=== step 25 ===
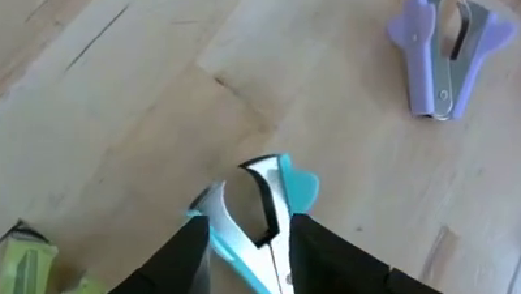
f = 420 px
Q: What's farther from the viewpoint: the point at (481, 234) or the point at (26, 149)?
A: point at (481, 234)
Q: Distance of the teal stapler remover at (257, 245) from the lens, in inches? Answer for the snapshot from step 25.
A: 6.2
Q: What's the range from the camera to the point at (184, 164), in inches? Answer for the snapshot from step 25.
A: 6.4
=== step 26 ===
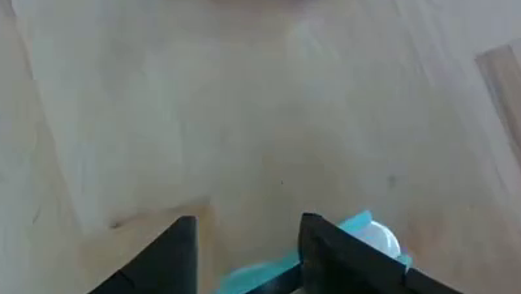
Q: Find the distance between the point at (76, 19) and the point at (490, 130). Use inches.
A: 5.3
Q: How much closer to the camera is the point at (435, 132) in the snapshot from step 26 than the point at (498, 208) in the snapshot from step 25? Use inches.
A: 3.2
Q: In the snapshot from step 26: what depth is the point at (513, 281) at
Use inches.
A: 4.9
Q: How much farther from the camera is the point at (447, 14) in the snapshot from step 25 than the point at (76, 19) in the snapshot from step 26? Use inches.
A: 3.5
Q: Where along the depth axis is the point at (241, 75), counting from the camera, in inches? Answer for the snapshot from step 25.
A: 7.1
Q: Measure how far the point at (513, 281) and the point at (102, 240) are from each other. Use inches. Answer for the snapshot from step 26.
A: 4.8
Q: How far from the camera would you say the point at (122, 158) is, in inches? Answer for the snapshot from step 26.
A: 5.3
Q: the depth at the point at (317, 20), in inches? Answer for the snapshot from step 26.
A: 5.3
